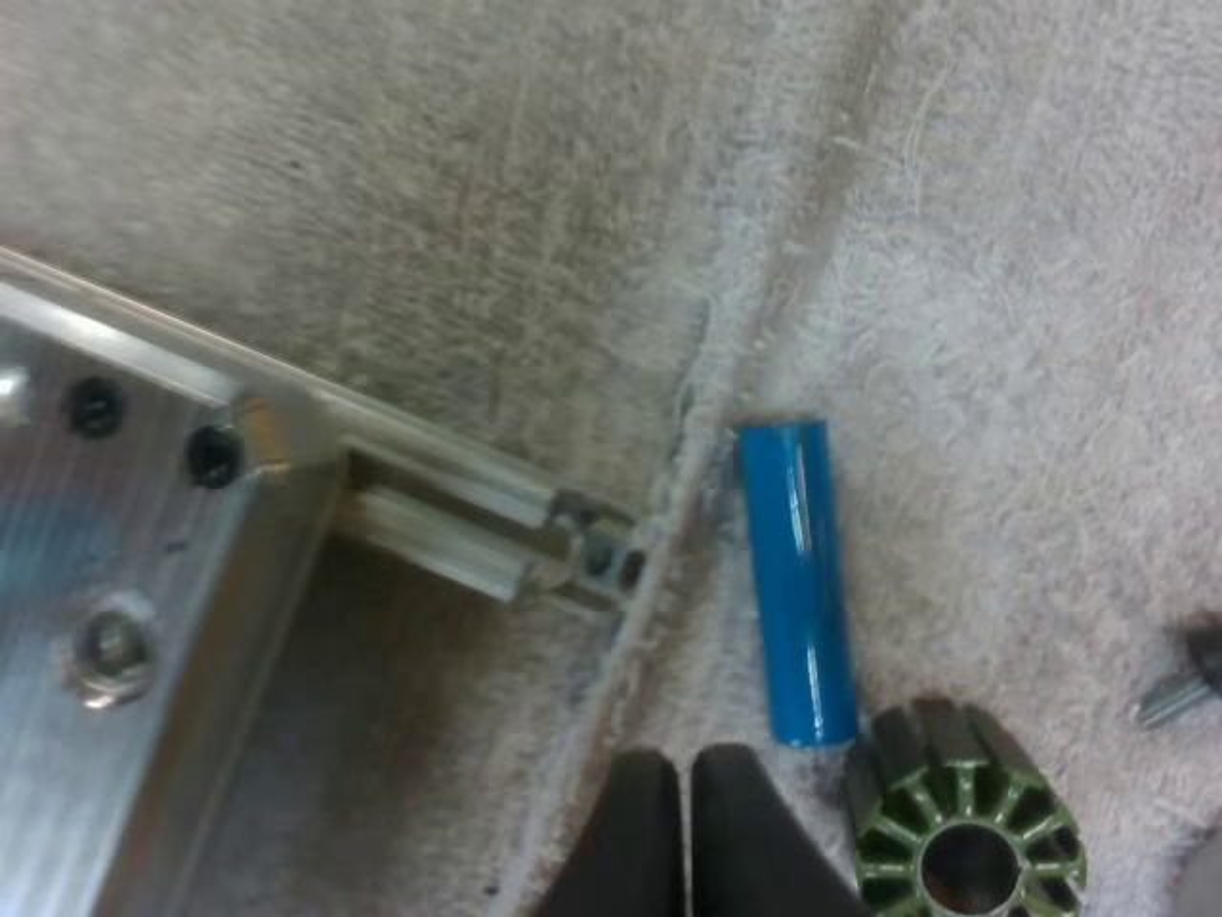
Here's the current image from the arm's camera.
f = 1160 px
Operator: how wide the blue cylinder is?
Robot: Approximately 0.7in
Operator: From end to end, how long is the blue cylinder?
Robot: Approximately 2.6in
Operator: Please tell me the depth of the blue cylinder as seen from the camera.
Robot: Approximately 9.1in
